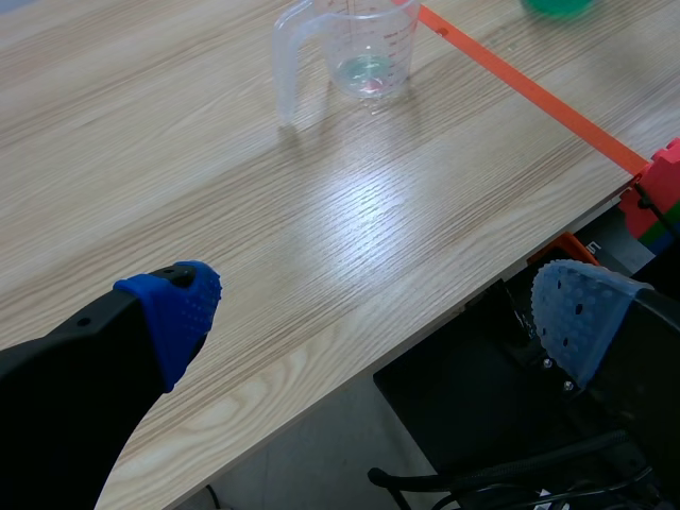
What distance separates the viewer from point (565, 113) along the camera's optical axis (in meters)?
0.350

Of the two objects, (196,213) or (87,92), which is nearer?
(196,213)

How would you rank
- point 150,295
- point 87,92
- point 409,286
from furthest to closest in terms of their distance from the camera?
point 87,92 → point 409,286 → point 150,295

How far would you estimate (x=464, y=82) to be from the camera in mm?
378

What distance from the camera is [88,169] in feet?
1.203

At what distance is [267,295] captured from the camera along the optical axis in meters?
0.296

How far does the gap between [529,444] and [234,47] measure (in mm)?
522

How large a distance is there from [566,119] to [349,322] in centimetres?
25.3

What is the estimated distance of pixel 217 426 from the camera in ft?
0.845

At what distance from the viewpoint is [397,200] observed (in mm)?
324

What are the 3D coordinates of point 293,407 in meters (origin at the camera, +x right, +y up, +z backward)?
(-0.031, -0.090, -0.259)

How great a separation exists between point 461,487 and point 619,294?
0.408 meters

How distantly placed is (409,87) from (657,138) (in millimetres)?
207

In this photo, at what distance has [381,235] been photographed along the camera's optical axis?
0.311m

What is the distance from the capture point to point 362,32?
310 mm

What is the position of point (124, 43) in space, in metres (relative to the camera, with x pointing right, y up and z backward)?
(-0.238, 0.241, -0.451)

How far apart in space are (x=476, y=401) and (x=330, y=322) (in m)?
0.271

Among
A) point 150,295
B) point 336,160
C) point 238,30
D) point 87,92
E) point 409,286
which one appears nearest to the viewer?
point 150,295

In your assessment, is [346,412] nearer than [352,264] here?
No

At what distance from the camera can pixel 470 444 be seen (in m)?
0.455

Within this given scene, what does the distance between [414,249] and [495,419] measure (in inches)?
10.49

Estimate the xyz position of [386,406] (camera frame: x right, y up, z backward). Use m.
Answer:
(0.098, -0.327, -0.952)

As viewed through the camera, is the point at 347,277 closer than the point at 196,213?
Yes
